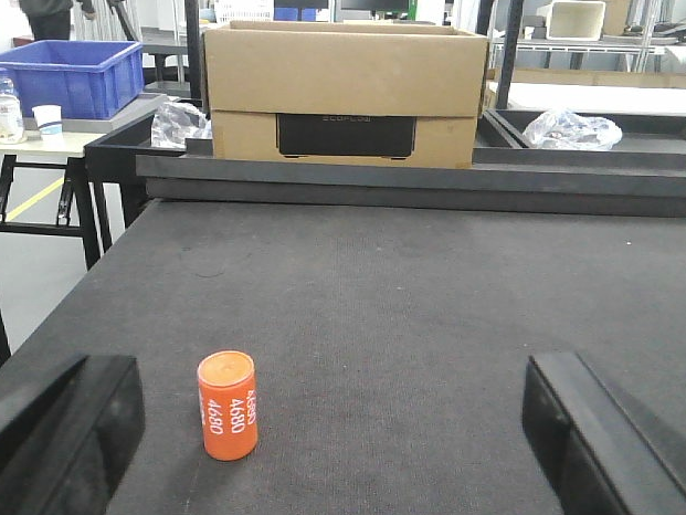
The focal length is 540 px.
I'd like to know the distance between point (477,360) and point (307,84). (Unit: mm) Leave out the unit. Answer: 536
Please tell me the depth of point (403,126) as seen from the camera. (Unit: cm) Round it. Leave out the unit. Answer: 95
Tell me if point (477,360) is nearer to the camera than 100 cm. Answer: Yes.
